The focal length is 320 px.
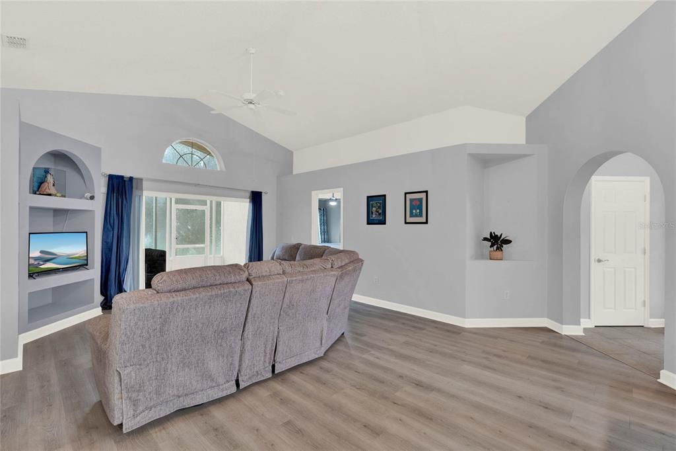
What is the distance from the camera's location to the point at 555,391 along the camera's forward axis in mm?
2551

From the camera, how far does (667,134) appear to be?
8.64 ft

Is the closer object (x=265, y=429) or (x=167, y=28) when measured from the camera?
(x=265, y=429)

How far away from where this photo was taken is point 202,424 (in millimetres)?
2109

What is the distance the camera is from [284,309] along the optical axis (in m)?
2.72

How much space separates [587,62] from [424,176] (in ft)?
7.19

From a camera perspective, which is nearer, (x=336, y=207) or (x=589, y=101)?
(x=589, y=101)

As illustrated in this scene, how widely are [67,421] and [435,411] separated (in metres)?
2.49

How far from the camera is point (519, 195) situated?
4453 millimetres

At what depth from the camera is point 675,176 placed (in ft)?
8.42

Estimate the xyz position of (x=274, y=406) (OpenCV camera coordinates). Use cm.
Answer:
(-46, 131, 233)

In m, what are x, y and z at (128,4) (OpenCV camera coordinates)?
(-1.92, -2.01, 2.92)

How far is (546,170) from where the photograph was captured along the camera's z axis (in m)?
4.19

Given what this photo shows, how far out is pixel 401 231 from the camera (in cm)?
505

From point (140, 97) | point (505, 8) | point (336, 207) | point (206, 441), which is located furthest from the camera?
point (336, 207)

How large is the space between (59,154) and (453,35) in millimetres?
5321

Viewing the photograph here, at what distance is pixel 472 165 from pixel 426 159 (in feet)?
2.15

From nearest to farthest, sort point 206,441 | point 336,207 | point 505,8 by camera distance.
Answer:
point 206,441, point 505,8, point 336,207

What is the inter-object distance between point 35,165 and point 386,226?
4.98 meters

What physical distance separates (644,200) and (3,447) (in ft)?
21.8

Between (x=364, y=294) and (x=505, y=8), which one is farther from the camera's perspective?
(x=364, y=294)

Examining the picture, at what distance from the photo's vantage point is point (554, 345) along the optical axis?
3510 millimetres

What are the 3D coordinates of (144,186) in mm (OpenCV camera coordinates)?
(-3243, -660, 5371)
